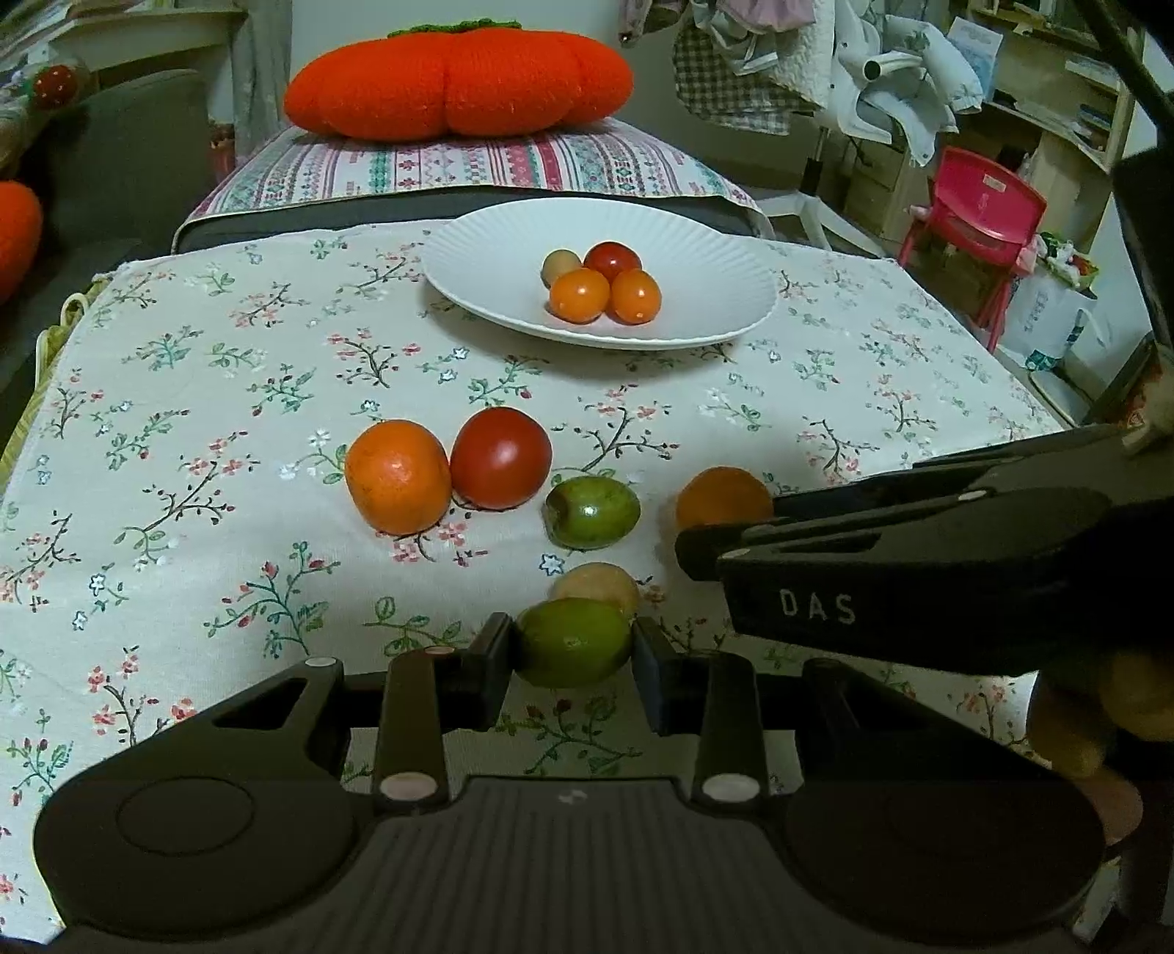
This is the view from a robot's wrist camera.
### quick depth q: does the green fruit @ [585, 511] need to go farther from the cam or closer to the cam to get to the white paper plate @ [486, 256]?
Farther.

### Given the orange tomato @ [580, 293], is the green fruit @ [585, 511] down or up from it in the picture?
Down.

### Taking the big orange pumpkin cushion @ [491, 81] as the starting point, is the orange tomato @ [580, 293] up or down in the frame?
Down.

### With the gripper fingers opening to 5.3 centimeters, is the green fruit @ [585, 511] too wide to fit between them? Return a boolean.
False

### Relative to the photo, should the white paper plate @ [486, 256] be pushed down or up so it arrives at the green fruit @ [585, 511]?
Down.

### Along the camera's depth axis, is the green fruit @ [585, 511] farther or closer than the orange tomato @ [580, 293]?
Closer.

